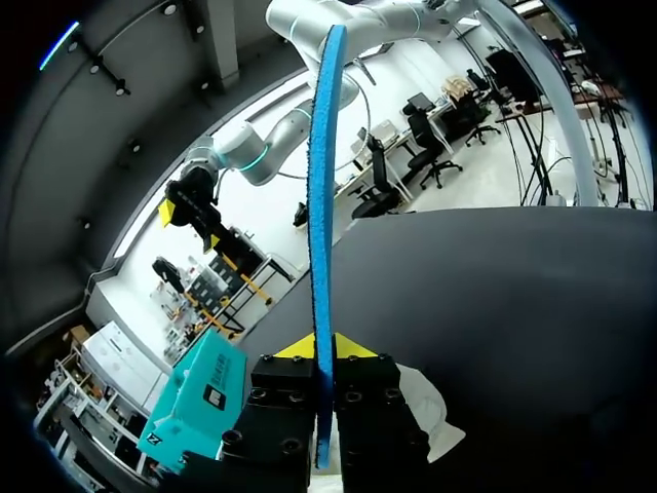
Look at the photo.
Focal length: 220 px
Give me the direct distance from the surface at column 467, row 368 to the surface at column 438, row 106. approximately 470.0 centimeters
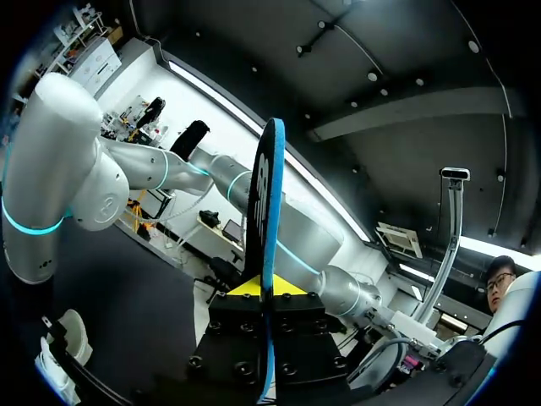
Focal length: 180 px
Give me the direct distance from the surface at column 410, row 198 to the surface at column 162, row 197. approximately 456.3 centimeters
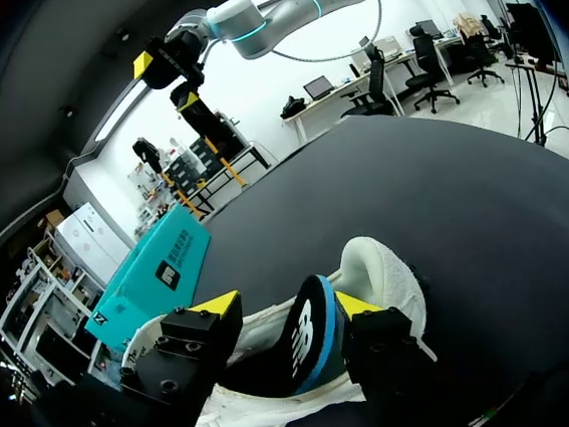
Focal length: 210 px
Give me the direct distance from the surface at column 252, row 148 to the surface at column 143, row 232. approximately 220.4 centimeters
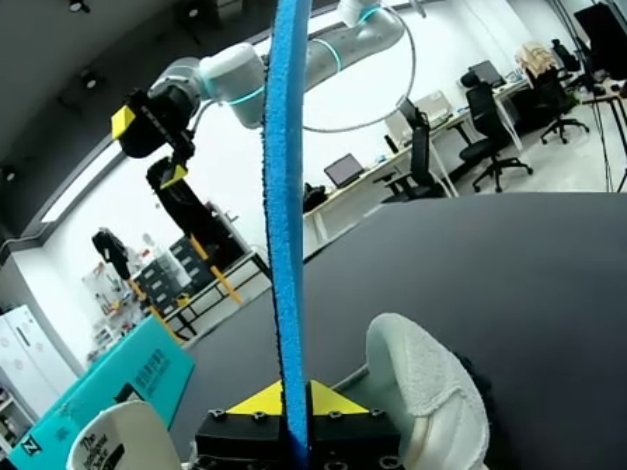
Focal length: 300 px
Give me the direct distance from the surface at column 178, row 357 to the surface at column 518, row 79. approximately 498.9 centimeters
